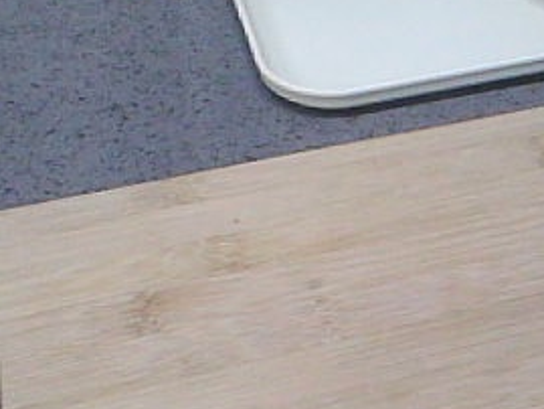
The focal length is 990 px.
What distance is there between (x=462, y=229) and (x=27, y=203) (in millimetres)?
160

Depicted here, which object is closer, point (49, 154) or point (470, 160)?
point (470, 160)

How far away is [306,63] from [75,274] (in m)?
0.150

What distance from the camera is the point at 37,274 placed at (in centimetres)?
32.6

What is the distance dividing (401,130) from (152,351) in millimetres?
146

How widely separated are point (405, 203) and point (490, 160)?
0.128 feet

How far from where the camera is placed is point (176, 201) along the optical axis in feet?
1.140

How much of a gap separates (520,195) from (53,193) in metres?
0.171

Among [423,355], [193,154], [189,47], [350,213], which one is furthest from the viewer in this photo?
[189,47]

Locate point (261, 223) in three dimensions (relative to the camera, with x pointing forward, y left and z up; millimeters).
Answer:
(338, 3, -6)

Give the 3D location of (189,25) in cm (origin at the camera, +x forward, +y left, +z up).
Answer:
(45.9, 3.8, 8.3)

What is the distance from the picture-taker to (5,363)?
30.0 centimetres

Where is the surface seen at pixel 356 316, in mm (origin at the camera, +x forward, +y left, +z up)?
(306, -26, -34)

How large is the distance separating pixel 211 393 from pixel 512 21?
242mm

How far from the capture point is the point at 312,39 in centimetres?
43.9

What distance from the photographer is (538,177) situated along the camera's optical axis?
348 millimetres

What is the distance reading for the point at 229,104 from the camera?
413mm

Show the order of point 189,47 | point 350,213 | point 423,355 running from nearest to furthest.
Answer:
1. point 423,355
2. point 350,213
3. point 189,47

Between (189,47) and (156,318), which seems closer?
(156,318)

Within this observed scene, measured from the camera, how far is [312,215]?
33.9cm

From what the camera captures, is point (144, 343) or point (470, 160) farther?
point (470, 160)

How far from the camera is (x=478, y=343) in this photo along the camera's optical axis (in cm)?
29.5

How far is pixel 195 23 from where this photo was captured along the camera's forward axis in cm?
46.0
